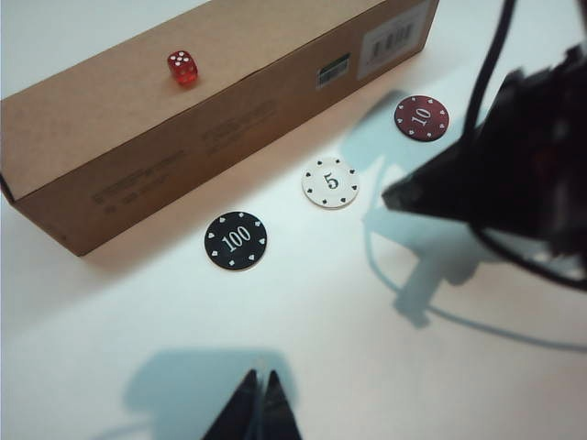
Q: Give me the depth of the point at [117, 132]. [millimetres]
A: 210 mm
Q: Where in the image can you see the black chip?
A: [237, 240]
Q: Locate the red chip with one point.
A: [420, 117]
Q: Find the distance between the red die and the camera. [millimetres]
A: 216 mm
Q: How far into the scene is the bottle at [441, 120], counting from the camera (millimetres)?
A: not in view
